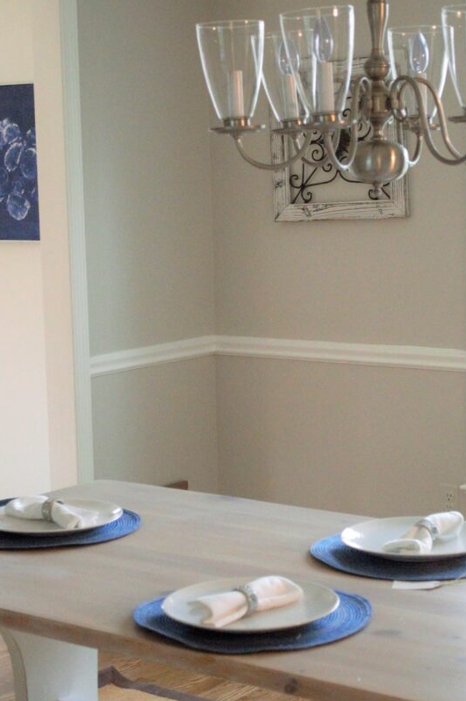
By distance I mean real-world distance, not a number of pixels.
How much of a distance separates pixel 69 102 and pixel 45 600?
233cm

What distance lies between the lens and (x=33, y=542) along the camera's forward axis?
2.26m

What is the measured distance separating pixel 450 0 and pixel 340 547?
7.69ft

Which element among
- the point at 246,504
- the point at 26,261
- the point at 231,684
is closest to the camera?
the point at 246,504

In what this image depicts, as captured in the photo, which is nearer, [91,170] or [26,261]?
[91,170]

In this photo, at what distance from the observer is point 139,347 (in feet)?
13.9

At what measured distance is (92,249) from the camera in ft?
13.1

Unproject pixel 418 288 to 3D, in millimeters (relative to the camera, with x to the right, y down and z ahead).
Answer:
(658, -220, 3998)

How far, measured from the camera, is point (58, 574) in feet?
6.78

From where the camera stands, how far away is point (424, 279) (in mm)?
3977

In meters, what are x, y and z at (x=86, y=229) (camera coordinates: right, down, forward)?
(-0.51, -0.42, 3.97)

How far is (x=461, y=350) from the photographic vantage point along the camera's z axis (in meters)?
3.91

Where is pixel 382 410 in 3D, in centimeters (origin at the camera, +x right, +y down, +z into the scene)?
(55, 22, 413)

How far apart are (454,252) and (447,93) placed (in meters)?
0.54

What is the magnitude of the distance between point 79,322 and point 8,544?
1.77 meters

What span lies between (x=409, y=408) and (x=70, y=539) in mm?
2044

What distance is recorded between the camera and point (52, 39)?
3846 millimetres

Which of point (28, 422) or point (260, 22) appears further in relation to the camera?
point (28, 422)

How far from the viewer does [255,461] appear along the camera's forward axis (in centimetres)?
452

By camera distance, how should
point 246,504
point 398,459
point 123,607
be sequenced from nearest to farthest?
point 123,607
point 246,504
point 398,459

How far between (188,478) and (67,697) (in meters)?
2.03

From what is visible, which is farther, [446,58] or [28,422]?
[28,422]

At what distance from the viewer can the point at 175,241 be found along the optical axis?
14.4 feet
